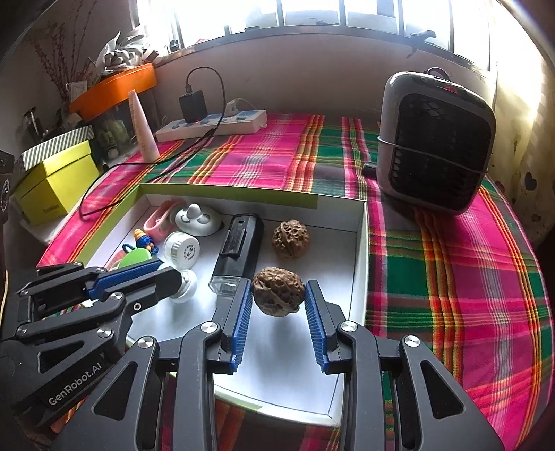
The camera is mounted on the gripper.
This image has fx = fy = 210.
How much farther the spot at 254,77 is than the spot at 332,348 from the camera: 0.34 metres.
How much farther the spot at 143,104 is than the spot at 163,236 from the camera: 0.24 metres.
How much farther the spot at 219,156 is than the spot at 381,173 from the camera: 0.10 metres.
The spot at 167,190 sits 0.20 metres from the camera.
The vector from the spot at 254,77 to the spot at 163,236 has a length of 0.44 metres.
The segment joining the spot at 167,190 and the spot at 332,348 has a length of 0.21 metres.
